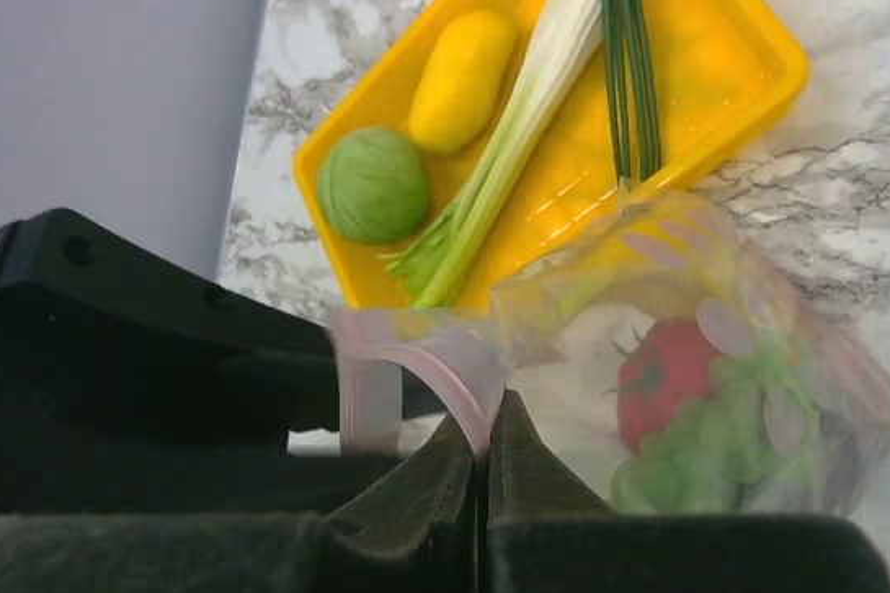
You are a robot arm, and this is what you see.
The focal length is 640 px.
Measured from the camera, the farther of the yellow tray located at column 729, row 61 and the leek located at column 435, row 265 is the leek.
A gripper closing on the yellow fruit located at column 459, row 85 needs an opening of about 6.0 centimetres.
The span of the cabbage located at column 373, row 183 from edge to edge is 9.2 centimetres.
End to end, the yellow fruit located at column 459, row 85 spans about 11.5 centimetres.
